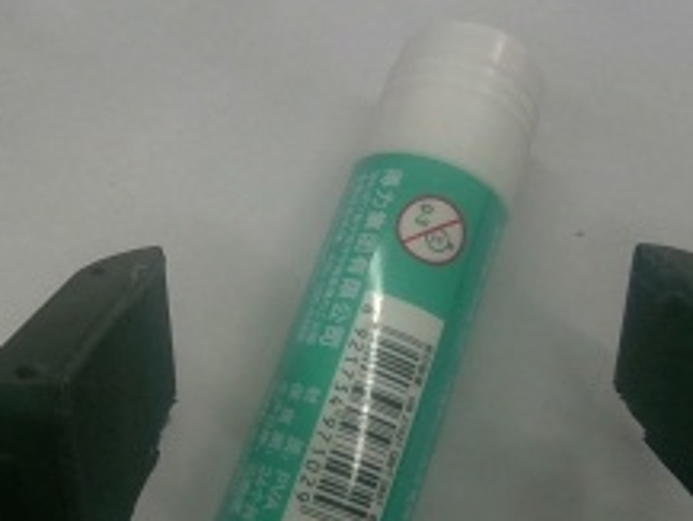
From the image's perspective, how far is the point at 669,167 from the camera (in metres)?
0.126

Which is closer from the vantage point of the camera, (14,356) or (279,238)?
(14,356)

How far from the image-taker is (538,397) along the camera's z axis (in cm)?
11.0

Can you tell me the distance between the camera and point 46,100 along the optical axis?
135mm

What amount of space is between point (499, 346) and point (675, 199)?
43 millimetres

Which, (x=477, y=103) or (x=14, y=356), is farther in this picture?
(x=477, y=103)

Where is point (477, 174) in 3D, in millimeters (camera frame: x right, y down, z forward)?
(19, -12, 99)

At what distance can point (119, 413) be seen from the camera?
0.077m

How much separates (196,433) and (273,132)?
5.7 centimetres

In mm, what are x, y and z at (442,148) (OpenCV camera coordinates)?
(14, -16, 99)

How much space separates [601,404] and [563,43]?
2.81 inches

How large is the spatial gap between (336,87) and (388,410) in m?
0.071

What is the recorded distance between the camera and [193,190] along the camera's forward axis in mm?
126

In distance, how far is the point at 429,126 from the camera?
3.98 inches

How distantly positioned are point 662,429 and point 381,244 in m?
0.043

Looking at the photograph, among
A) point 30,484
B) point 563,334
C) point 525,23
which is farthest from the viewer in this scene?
point 525,23

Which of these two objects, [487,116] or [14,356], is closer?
[14,356]

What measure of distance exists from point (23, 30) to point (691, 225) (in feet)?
0.438

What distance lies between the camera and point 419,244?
0.093 m

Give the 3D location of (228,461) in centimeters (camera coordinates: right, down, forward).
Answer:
(-1.8, 3.1, 10.7)

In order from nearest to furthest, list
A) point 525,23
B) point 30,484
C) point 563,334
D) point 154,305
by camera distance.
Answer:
point 30,484
point 154,305
point 563,334
point 525,23

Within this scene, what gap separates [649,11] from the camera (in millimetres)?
140

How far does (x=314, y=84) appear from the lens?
0.443 feet
